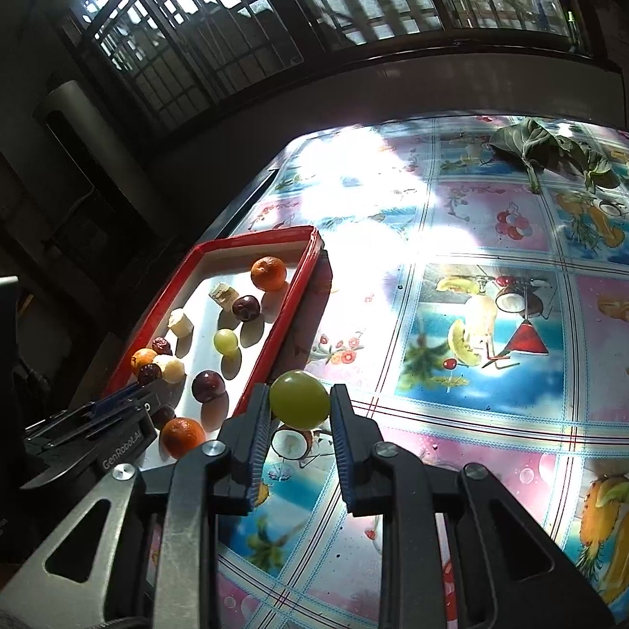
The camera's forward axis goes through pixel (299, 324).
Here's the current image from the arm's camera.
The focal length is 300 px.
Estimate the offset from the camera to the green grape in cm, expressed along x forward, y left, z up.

(11.4, -0.1, -3.2)

